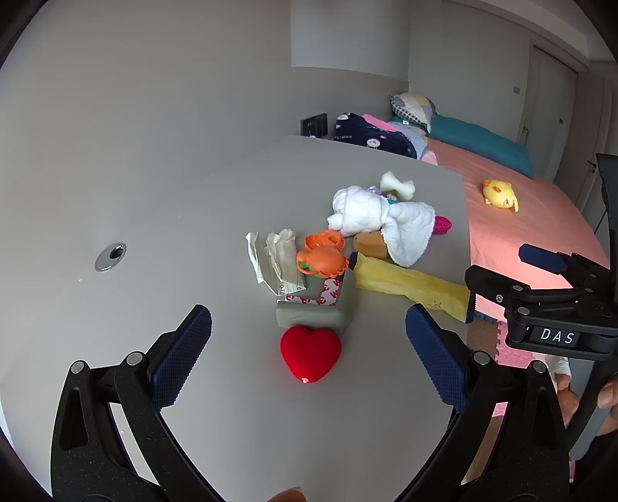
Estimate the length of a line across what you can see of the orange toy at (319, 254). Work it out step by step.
Actual size ≈ 4.7 cm
Endpoints: (297, 254), (342, 254)
Size in the image = 342 - 297 = 45 px
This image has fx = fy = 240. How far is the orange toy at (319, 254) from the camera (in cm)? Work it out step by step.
Depth = focal length × actual size / size in the image = 240 × 4.7 / 45 = 25.1 cm
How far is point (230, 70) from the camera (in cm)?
37.9
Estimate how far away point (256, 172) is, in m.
0.464
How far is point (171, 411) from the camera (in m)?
0.140
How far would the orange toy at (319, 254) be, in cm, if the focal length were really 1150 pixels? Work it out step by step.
Depth = focal length × actual size / size in the image = 1150 × 4.7 / 45 = 120.1 cm
